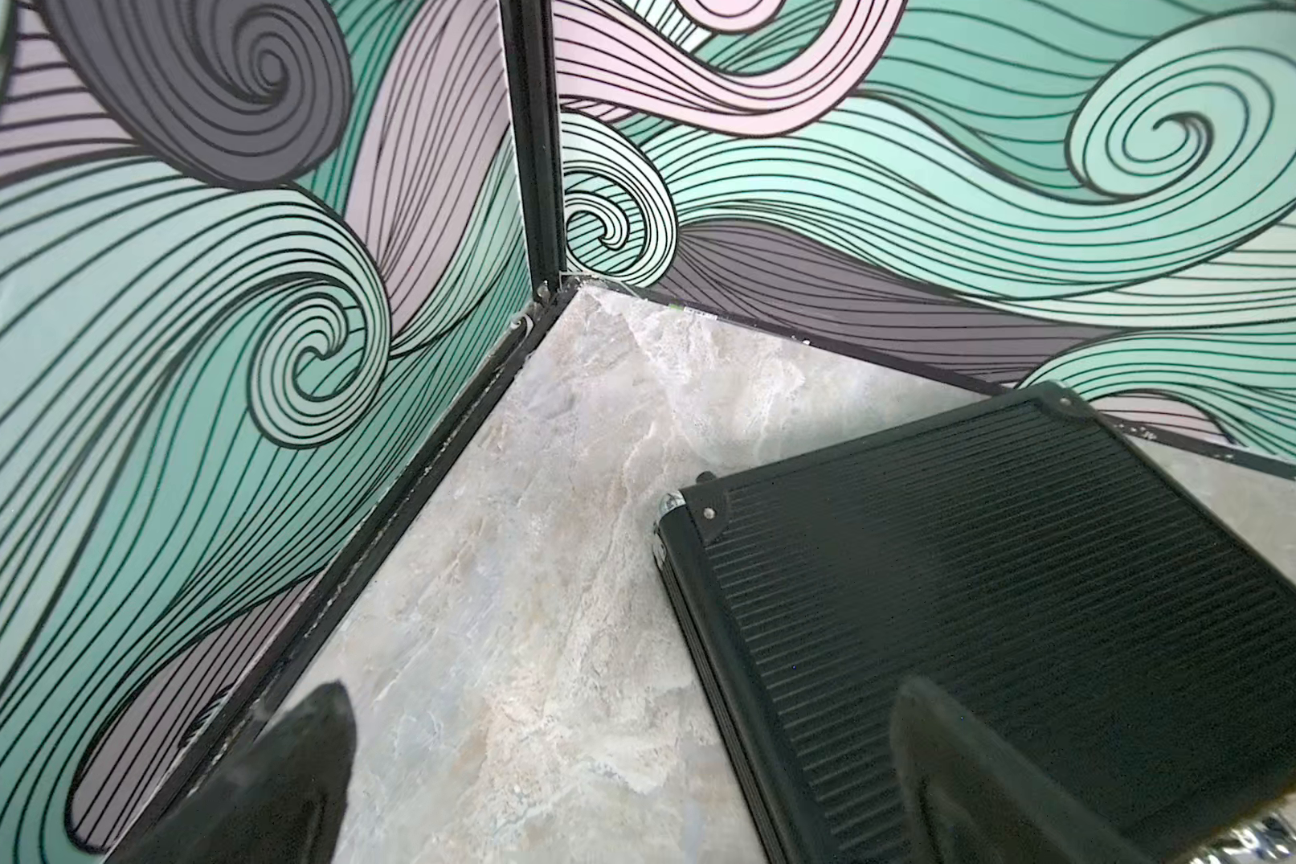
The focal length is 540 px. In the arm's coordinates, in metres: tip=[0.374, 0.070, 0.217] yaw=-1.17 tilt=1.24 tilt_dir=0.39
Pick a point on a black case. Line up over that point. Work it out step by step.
Black case: at (1031, 609)
Where the gripper would land: (610, 856)
Offset right in the picture ≈ 0.204 m
Offset up in the picture ≈ 0.082 m
Picture right, in the arm's axes = (cos(yaw), sin(yaw)) = (cos(-1.17), sin(-1.17)) = (0.390, -0.921)
Picture up, in the arm's axes = (-sin(yaw), cos(yaw)) = (0.921, 0.390)
Move = offset right × picture right + offset up × picture up = 0.204 × (0.390, -0.921) + 0.082 × (0.921, 0.390) = (0.155, -0.156) m
Target = tip + move = (0.374, 0.070) + (0.155, -0.156) = (0.529, -0.086) m
Length of the move = √(0.155² + (-0.156)²) = 0.220 m
Already lined up (within 0.02 m)? 0.220 ≥ 0.02, so no
